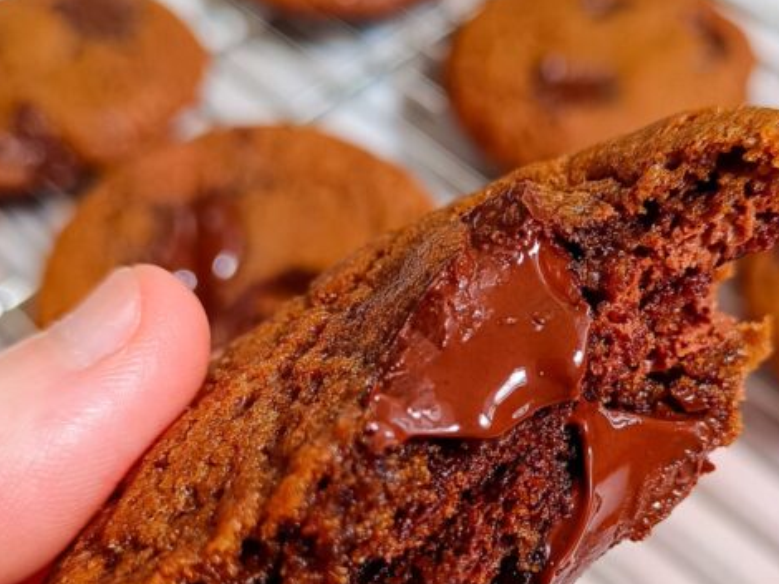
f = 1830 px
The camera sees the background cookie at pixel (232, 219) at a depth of 13.9 in.
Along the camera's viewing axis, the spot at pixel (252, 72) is 16.6 in out.
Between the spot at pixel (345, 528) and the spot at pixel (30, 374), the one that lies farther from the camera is the spot at pixel (30, 374).
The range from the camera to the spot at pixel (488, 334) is 7.9 in.
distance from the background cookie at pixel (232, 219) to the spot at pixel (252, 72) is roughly 3.2 in
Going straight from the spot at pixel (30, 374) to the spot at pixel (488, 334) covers 3.3 in.
